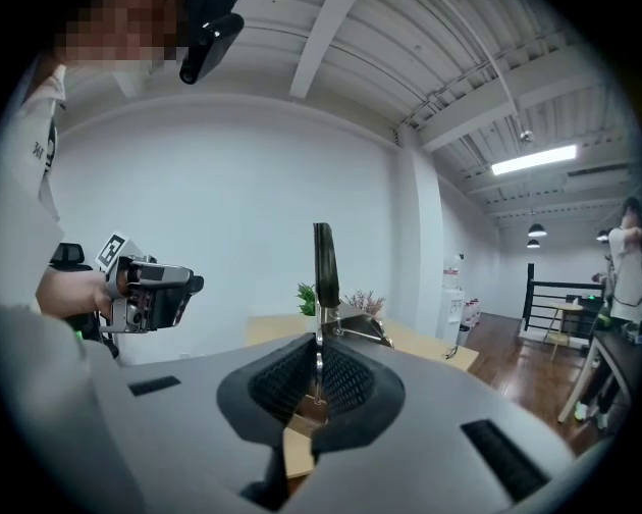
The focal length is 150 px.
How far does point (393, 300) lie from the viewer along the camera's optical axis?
1.558m

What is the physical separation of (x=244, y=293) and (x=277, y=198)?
2.466 ft

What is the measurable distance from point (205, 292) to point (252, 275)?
0.363 m

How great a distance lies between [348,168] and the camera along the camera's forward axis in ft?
4.429

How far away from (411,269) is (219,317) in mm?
1757

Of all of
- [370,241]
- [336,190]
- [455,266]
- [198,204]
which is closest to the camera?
[198,204]

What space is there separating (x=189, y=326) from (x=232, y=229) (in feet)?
2.609

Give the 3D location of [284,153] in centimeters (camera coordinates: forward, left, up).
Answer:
(112.6, 30.0, 86.8)

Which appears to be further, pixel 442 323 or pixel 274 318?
pixel 442 323

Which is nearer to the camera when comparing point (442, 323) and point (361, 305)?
point (361, 305)

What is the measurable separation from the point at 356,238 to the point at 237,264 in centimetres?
100.6

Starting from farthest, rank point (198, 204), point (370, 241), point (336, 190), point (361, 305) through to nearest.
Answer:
point (370, 241) → point (336, 190) → point (198, 204) → point (361, 305)

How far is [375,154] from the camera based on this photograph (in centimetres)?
149.6

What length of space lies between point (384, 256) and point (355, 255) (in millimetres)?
368

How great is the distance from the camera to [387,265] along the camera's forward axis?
1519 millimetres

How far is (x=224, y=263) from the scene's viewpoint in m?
0.971

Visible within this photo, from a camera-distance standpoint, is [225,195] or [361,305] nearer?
[361,305]

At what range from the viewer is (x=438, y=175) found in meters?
1.860

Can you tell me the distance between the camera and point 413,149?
140.5 centimetres

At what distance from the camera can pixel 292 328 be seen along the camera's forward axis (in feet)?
2.938

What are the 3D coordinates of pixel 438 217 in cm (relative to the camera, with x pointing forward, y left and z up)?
(151.0, -137.0, 45.9)

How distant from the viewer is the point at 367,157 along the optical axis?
1449 millimetres

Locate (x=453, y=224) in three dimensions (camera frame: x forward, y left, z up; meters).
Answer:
(2.116, -2.264, 0.550)
